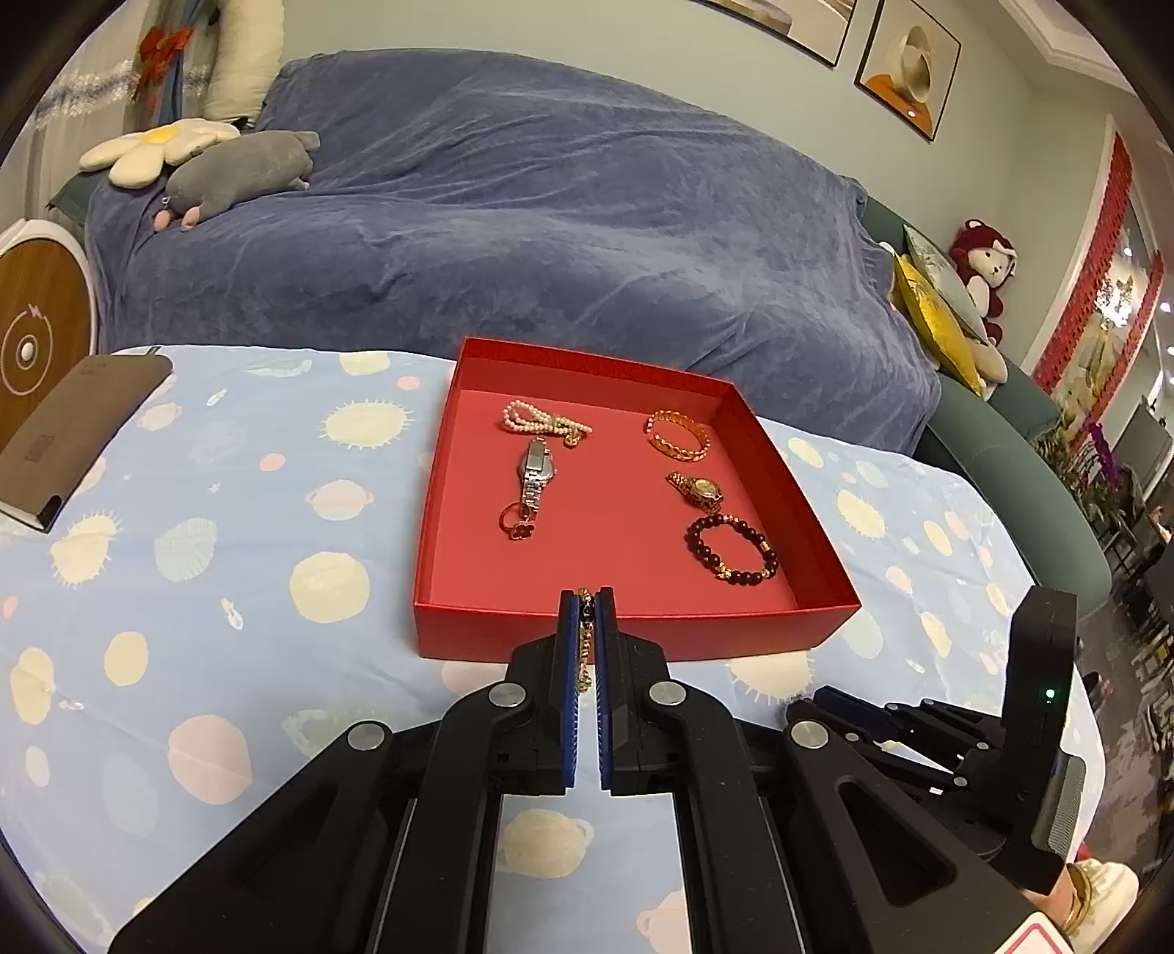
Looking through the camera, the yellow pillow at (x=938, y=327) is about 105 cm away.
